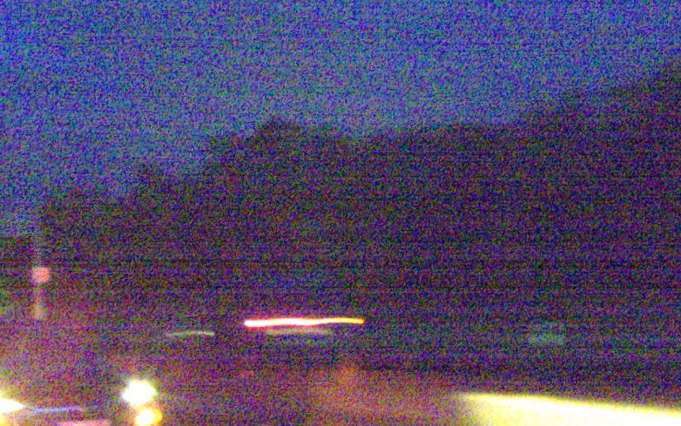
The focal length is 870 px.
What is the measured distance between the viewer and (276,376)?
446 inches

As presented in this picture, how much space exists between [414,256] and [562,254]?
9616 millimetres

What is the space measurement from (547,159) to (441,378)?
30.6 meters

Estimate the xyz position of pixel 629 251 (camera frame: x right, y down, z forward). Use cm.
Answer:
(1150, 139, 3350)

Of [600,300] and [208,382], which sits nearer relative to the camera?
[208,382]

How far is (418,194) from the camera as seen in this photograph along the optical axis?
4113 cm

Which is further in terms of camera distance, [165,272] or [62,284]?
[62,284]

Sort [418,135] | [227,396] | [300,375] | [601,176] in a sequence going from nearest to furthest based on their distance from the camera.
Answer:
[300,375]
[227,396]
[601,176]
[418,135]

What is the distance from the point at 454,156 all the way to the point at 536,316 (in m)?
9.15

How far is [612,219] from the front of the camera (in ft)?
118

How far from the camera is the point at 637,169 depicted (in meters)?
40.4

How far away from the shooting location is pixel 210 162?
3043 inches

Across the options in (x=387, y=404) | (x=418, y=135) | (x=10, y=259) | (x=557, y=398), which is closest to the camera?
(x=557, y=398)

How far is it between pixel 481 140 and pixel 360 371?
110ft

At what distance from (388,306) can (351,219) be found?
85.0 ft

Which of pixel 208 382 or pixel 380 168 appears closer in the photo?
pixel 208 382

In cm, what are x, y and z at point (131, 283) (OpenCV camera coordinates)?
(-1481, 511, 6721)

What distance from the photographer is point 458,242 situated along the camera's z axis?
3983cm

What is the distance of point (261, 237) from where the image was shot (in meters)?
57.7

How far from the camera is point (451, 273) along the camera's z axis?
42118mm

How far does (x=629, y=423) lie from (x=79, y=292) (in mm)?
73818

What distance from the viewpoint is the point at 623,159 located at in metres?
39.0

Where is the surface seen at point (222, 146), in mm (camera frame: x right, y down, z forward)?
(-9588, -5304, 78098)
